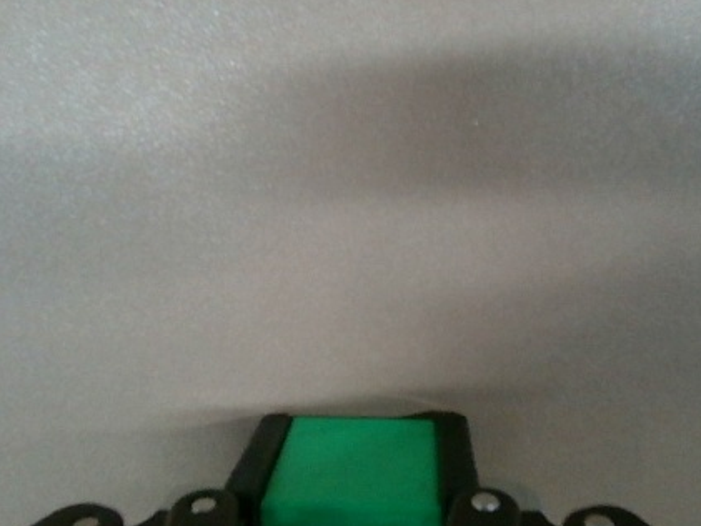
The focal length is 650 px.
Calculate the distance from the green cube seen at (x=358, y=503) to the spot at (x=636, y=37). 11.3cm
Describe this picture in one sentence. A green block sits between the black jaws of a gripper at the bottom of the picture, with a plain, slightly shiny grey surface filling the rest of the view.
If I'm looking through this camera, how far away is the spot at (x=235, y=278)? 15.2cm
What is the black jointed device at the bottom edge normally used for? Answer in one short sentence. It is a gripper, used for grasping and moving objects.
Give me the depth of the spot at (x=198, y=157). 14.7cm
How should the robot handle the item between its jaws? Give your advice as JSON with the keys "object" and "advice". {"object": "green block", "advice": "Keep a steady, even grip from both sides, and lower it gently onto a surface before opening the jaws."}
